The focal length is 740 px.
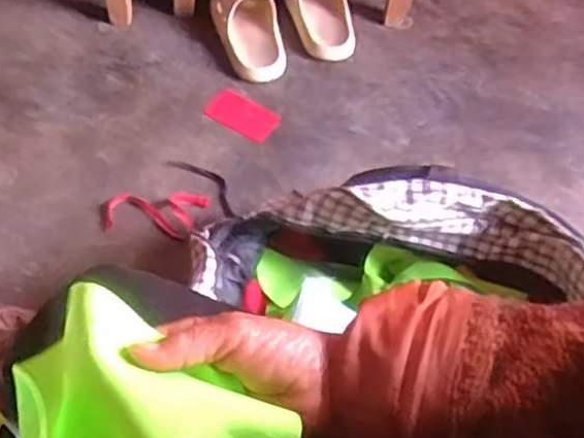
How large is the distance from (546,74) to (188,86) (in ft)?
1.861

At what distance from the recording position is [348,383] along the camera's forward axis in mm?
389

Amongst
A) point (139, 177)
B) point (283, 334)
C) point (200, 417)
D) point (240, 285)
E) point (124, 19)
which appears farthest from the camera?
point (124, 19)

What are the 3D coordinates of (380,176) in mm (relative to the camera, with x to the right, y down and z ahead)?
(94, -46, 820)

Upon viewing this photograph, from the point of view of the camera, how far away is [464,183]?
0.817 metres

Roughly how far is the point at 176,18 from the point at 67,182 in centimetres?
35.7

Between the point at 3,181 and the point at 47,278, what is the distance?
16.3 centimetres

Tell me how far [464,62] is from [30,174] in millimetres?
671

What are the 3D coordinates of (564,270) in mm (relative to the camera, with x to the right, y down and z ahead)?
(282, 54, 800)

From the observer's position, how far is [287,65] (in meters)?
1.146

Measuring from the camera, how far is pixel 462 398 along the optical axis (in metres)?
0.377

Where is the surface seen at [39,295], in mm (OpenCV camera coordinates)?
(-320, 97, 918)

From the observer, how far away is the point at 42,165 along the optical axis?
1.009 metres

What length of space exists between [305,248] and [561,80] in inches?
21.40

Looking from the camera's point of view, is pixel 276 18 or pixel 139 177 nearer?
pixel 139 177

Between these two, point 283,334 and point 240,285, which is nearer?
point 283,334

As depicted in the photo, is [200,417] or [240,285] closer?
[200,417]

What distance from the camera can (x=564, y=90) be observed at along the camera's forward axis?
1.205 meters

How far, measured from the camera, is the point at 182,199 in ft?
3.249

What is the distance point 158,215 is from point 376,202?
32.7cm

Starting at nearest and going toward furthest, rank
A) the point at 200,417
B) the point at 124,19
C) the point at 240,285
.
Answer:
the point at 200,417
the point at 240,285
the point at 124,19

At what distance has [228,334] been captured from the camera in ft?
1.260

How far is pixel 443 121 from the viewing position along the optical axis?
44.34 inches
